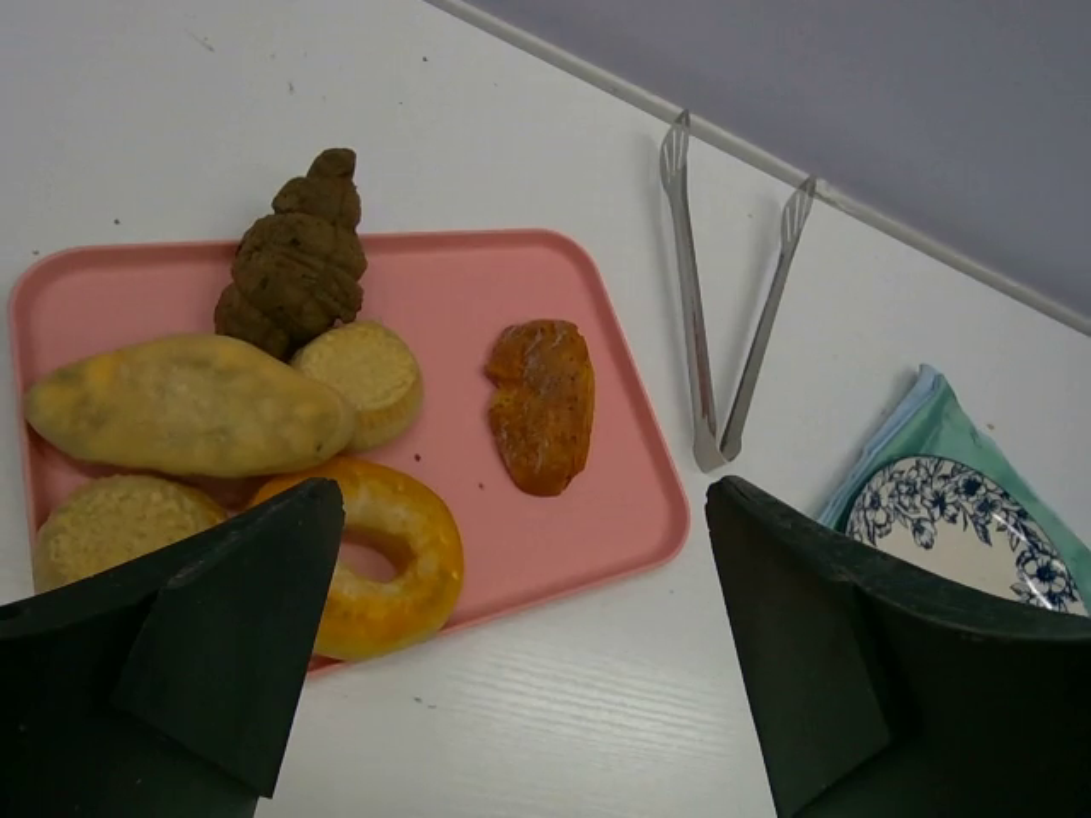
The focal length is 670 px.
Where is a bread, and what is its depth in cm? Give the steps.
Pixel: (539, 370)
Opposite edges: (540, 321), (540, 495)
Size in the image = 495 - 321 = 174 px
True size ≈ 9.7 cm
Distance = focal length × true size / size in the image = 670 × 9.7 / 174 = 37.4 cm
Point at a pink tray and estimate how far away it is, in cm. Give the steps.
Pixel: (445, 290)
Opposite edges: (437, 233), (572, 592)
Size in the image = √((572 - 437)² + (592 - 233)²) = 384 px
True size ≈ 22.1 cm
Distance = focal length × true size / size in the image = 670 × 22.1 / 384 = 38.6 cm
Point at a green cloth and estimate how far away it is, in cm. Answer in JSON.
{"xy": [929, 425], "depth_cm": 48.5}
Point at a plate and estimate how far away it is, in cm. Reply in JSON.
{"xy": [933, 512], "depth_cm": 46.0}
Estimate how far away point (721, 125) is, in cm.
58.1
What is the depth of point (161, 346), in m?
0.273
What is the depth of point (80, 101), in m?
0.353
